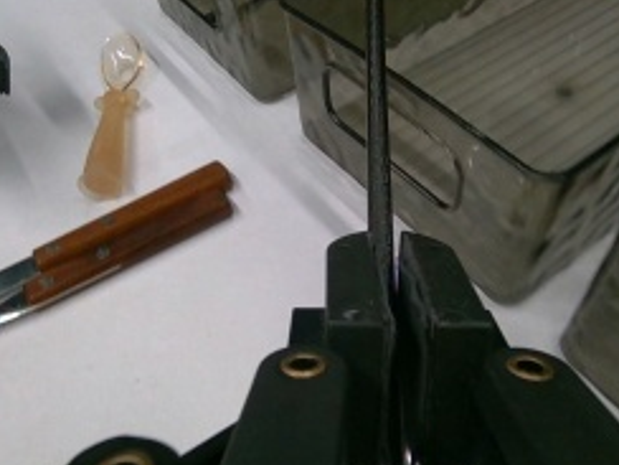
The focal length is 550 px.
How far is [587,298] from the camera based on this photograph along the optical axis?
178mm

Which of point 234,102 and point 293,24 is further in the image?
point 234,102

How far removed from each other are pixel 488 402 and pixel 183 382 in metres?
0.173

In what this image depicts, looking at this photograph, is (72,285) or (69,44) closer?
(72,285)

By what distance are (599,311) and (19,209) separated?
0.898 feet

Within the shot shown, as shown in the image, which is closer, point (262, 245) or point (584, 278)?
point (584, 278)

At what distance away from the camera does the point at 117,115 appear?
315mm

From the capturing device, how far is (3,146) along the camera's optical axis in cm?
32.8

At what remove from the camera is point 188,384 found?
0.217 meters

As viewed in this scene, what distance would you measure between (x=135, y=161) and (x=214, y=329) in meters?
0.121

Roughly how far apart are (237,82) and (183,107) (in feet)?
0.120

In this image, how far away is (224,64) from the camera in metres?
0.343

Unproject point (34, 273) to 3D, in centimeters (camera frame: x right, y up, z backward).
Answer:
(-12.5, -1.9, -25.4)

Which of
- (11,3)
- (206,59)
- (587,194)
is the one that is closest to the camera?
(587,194)

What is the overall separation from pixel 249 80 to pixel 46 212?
0.130 metres

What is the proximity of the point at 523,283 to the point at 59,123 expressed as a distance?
0.277 metres

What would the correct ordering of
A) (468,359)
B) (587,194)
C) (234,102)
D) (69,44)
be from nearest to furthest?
1. (468,359)
2. (587,194)
3. (234,102)
4. (69,44)

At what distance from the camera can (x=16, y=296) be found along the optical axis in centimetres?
24.9

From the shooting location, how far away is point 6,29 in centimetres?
41.5

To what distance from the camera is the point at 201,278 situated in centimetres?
24.9

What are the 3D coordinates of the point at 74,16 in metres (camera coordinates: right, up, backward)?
(-0.174, 0.160, -0.415)

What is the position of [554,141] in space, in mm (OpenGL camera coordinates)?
(125, 47, -277)

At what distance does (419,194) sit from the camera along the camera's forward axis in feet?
0.751
